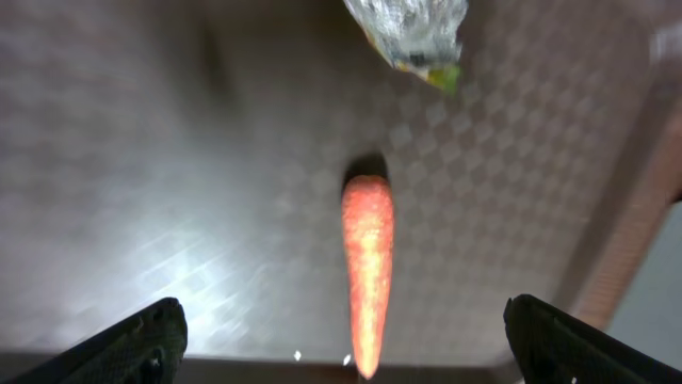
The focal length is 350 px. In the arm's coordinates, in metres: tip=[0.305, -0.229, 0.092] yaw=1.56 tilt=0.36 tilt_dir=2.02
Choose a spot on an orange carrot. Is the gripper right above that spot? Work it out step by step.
Orange carrot: at (367, 271)
Going straight down, the gripper lands at: (282, 203)
Error right in the picture ≈ 0.039 m
Error up in the picture ≈ -0.034 m
Picture right, in the arm's axes = (cos(yaw), sin(yaw)) = (cos(1.56), sin(1.56)) = (0.011, 1.000)
Picture up, in the arm's axes = (-sin(yaw), cos(yaw)) = (-1.000, 0.011)
Move = error right × picture right + error up × picture up = 0.039 × (0.011, 1.000) + (-0.034) × (-1.000, 0.011) = (0.034, 0.039) m
Goal = tip + move = (0.305, -0.229) + (0.034, 0.039) = (0.339, -0.190) m
Distance to move = √(0.034² + 0.039²) = 0.052 m
Lined up (within 0.02 m)? 0.052 ≥ 0.02, so no
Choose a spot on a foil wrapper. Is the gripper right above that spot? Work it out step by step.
Foil wrapper: at (410, 32)
Going straight down, the gripper lands at: (282, 203)
Error right in the picture ≈ 0.046 m
Error up in the picture ≈ 0.081 m
Picture right, in the arm's axes = (cos(yaw), sin(yaw)) = (cos(1.56), sin(1.56)) = (0.011, 1.000)
Picture up, in the arm's axes = (-sin(yaw), cos(yaw)) = (-1.000, 0.011)
Move = error right × picture right + error up × picture up = 0.046 × (0.011, 1.000) + 0.081 × (-1.000, 0.011) = (-0.080, 0.047) m
Goal = tip + move = (0.305, -0.229) + (-0.080, 0.047) = (0.225, -0.182) m
Distance to move = √((-0.080)² + 0.047²) = 0.093 m
Lined up (within 0.02 m)? 0.093 ≥ 0.02, so no
